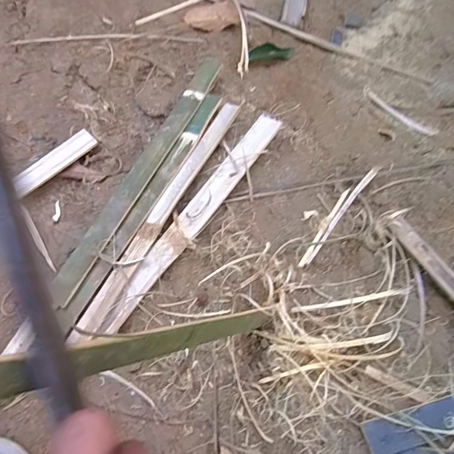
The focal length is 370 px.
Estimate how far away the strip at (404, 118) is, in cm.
55.5
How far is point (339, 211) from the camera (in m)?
0.49
